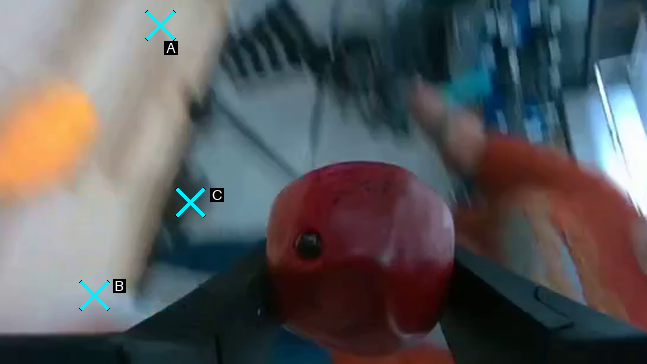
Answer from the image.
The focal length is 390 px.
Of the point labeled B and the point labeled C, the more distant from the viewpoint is the point labeled C.
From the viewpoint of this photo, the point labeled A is 49.1cm away.
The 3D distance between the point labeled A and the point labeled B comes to 33.3cm.
